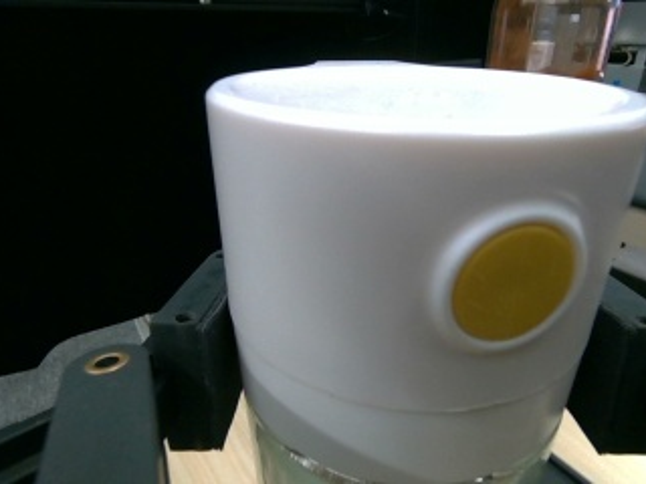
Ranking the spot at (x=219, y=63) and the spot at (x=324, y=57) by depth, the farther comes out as the spot at (x=324, y=57).
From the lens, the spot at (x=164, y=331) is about 0.07 metres away.
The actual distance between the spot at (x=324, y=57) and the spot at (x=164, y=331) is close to 1.62 metres.
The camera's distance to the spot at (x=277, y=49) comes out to 1.45 metres.
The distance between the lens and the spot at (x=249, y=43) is 1.38 metres.
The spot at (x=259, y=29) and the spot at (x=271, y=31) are 0.04 metres apart.
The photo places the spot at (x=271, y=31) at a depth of 1.41 metres.
